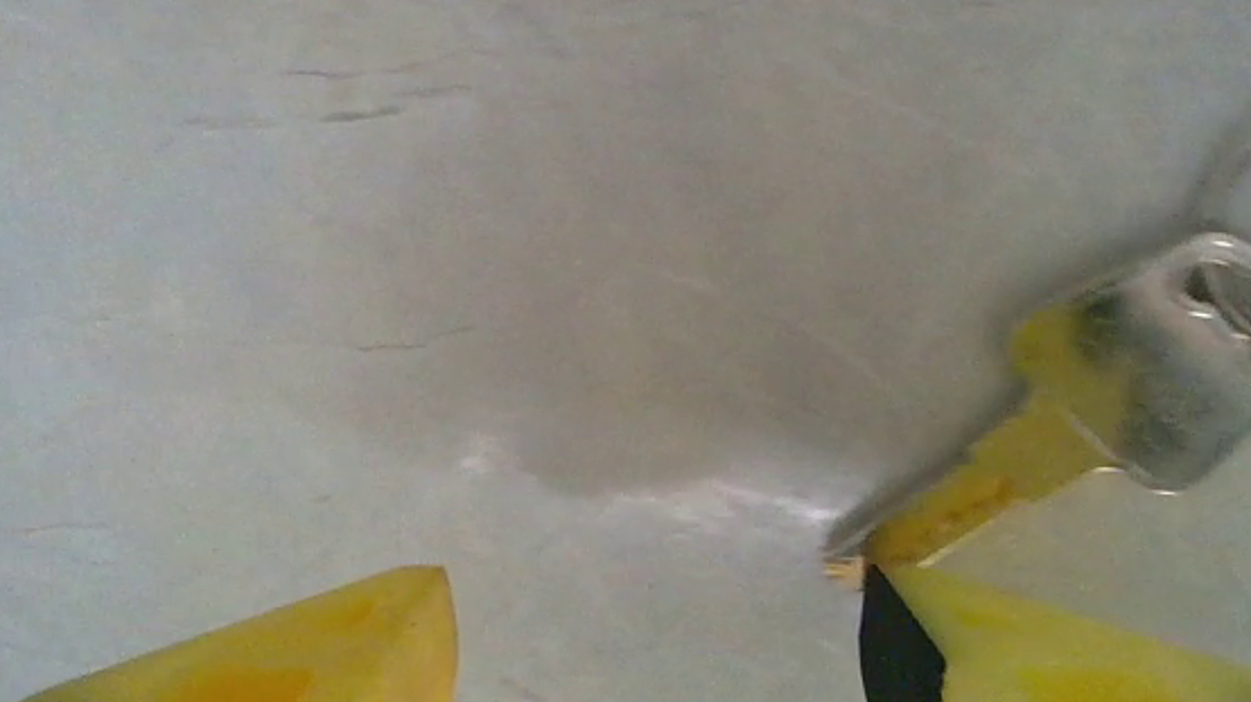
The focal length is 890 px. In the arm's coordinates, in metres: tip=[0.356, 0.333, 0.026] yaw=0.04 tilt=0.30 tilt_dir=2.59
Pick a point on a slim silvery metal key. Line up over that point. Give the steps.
Slim silvery metal key: pixel (1096, 398)
Spot straight below the gripper: (679, 557)
Offset right in the picture ≈ 0.041 m
Offset up in the picture ≈ 0.024 m
Picture right, in the arm's axes = (cos(yaw), sin(yaw)) = (cos(0.04), sin(0.04)) = (0.999, 0.040)
Picture up, in the arm's axes = (-sin(yaw), cos(yaw)) = (-0.040, 0.999)
Move = offset right · picture right + offset up · picture up = 0.041 · (0.999, 0.040) + 0.024 · (-0.040, 0.999) = (0.040, 0.026) m
New position = tip + move = (0.356, 0.333) + (0.040, 0.026) = (0.396, 0.359) m
Length of the move = √(0.040² + 0.026²) = 0.048 m
Lined up to begin with (within 0.02 m)? 0.048 ≥ 0.02, so no
